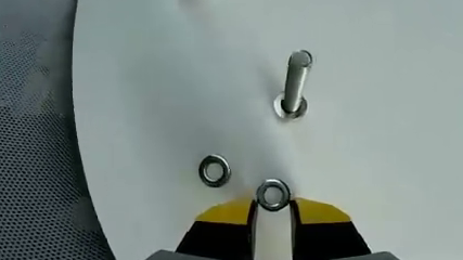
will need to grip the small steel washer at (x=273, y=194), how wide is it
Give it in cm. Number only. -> 1.9
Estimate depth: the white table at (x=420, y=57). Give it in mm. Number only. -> 156
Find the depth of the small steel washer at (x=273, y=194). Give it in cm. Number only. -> 12.4
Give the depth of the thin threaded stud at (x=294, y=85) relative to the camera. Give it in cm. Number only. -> 10.2
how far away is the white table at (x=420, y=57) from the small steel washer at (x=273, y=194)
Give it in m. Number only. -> 0.156
